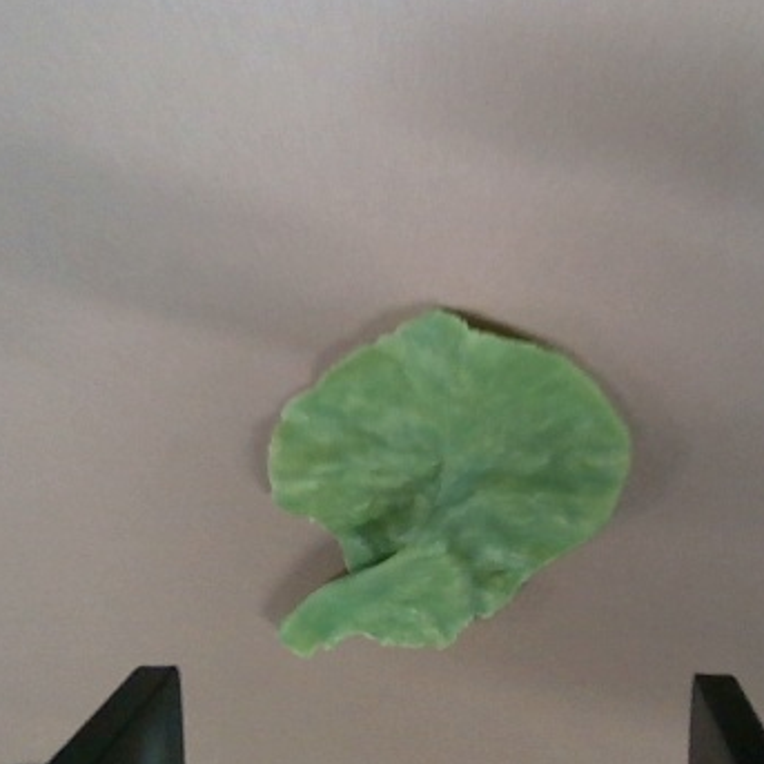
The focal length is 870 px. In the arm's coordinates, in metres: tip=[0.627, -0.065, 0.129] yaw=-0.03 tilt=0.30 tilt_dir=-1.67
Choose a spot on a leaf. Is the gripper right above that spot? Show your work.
Leaf: pixel (457, 453)
Going straight down, the gripper lands at: (467, 430)
Offset right in the picture: about -0.004 m
Offset up in the picture: about -0.009 m
Picture right, in the arm's axes = (cos(yaw), sin(yaw)) = (cos(-0.03), sin(-0.03)) = (1.000, -0.030)
Picture up, in the arm's axes = (-sin(yaw), cos(yaw)) = (0.030, 1.000)
Move = offset right * picture right + offset up * picture up = -0.004 * (1.000, -0.030) + (-0.009) * (0.030, 1.000) = (-0.004, -0.009) m
New position = tip + move = (0.627, -0.065) + (-0.004, -0.009) = (0.623, -0.074) m
Length of the move = sqrt((-0.004)^2 + (-0.009)^2) = 0.010 m
Lined up (within 0.02 m)? 0.010 < 0.02, so yes
